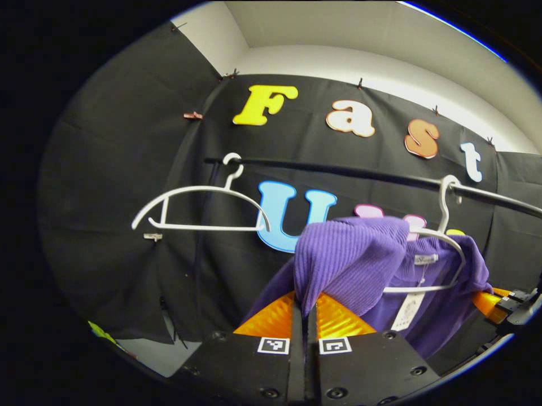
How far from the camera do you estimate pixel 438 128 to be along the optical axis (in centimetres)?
59.2

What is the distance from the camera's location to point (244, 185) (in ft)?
2.593

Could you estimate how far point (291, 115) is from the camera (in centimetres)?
80.0

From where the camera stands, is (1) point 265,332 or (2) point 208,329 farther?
(2) point 208,329

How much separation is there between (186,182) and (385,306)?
0.968 meters

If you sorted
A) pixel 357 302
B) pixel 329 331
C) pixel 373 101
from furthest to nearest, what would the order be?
pixel 373 101 > pixel 357 302 > pixel 329 331

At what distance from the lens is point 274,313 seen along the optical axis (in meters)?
0.096

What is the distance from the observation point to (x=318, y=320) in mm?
84

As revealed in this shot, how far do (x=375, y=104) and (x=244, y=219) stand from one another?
3.072 ft

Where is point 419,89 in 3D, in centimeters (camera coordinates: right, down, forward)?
(94.5, -91.9, 66.7)

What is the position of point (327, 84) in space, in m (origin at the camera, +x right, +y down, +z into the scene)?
(0.280, -0.773, 0.780)

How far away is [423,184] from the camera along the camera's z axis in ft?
0.607

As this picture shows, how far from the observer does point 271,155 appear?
796 millimetres

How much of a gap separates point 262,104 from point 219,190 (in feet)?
2.419

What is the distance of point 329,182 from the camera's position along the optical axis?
0.714 m

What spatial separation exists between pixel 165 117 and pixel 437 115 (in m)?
1.535

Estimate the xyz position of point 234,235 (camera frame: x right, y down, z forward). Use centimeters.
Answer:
(-16.2, 15.8, 76.9)

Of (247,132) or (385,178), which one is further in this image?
(247,132)

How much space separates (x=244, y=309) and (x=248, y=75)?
1.547 metres

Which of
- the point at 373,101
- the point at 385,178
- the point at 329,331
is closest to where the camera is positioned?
the point at 329,331

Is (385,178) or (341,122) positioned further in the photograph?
(341,122)

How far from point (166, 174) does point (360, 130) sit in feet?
3.367

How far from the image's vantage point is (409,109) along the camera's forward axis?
0.651 metres
